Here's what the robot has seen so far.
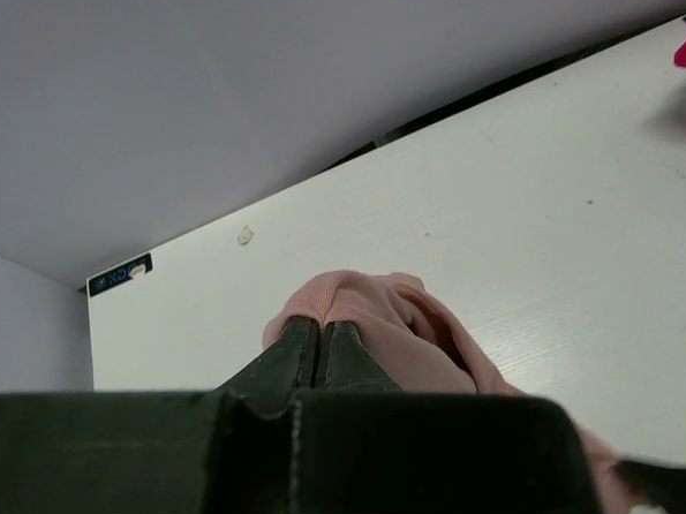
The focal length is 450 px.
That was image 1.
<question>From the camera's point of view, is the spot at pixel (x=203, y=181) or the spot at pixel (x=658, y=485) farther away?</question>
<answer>The spot at pixel (x=203, y=181)</answer>
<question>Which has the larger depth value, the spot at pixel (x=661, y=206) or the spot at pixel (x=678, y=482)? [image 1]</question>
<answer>The spot at pixel (x=661, y=206)</answer>
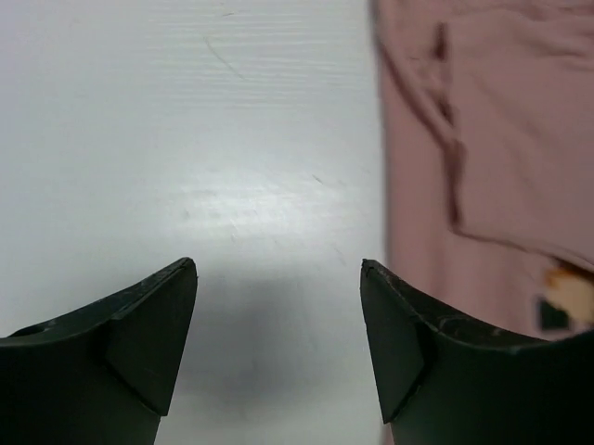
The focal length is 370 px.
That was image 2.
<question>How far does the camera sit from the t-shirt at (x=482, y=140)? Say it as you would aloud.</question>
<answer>Twenty-seven centimetres</answer>
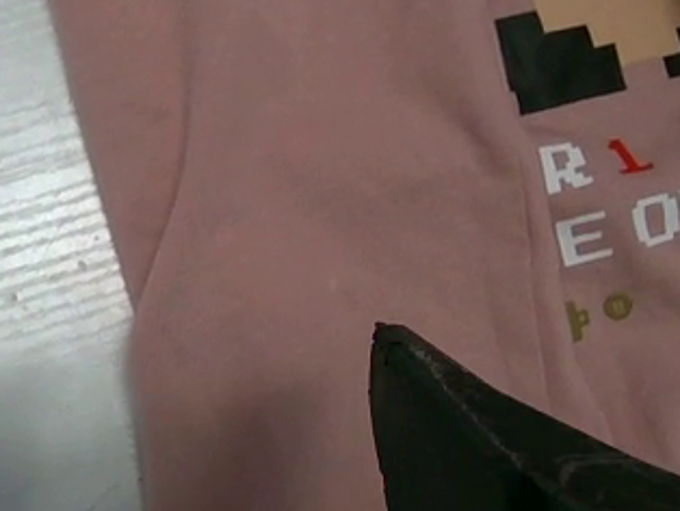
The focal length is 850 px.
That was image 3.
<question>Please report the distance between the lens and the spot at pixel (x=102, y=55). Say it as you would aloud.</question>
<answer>Twenty-one centimetres</answer>
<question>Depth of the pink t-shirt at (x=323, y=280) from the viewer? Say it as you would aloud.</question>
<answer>Twenty-two centimetres</answer>
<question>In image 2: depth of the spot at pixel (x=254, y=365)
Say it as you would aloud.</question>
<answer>Twenty-four centimetres</answer>
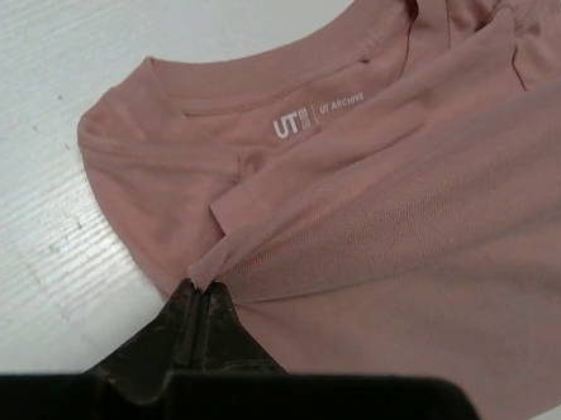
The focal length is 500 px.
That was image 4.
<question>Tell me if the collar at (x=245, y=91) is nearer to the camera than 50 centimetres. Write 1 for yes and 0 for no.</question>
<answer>1</answer>
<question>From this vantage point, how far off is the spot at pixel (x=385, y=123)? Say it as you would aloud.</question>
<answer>Twenty-eight centimetres</answer>
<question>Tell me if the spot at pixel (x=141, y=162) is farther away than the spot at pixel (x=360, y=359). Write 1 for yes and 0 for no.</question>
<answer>1</answer>
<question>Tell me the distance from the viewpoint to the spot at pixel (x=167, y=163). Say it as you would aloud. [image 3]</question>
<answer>Twenty-one centimetres</answer>
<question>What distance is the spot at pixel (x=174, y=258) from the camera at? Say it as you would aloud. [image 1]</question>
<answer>Sixty-nine centimetres</answer>
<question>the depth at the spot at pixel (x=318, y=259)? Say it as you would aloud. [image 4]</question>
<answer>Eighteen centimetres</answer>
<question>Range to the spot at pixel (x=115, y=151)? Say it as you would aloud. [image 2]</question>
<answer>Twenty-three centimetres</answer>
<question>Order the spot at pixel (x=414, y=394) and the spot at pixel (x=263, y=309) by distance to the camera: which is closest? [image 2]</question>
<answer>The spot at pixel (x=414, y=394)</answer>
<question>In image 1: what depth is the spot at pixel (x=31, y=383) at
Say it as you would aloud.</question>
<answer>Fifty-eight centimetres</answer>
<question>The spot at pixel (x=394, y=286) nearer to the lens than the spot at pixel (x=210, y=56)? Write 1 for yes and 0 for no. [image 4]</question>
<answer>1</answer>
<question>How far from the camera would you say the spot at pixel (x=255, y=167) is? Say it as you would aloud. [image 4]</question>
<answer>Twenty-six centimetres</answer>
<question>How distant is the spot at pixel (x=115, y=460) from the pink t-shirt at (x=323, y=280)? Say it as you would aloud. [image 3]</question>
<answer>Seven centimetres</answer>
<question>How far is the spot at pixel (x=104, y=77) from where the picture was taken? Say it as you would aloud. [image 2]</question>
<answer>Twenty-three centimetres</answer>
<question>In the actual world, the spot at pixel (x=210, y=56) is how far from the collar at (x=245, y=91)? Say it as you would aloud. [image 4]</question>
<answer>Three centimetres</answer>
